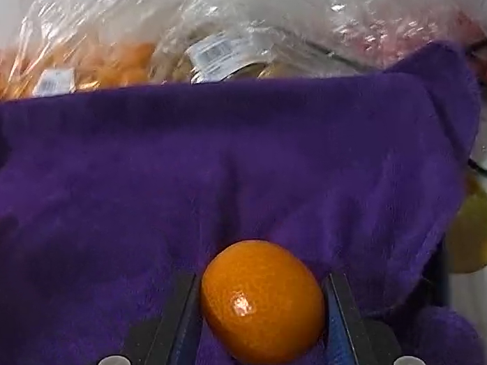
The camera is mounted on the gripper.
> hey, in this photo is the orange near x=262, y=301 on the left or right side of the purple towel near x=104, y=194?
right
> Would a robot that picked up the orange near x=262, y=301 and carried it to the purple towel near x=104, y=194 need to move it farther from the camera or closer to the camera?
farther
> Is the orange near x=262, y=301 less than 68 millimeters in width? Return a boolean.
true
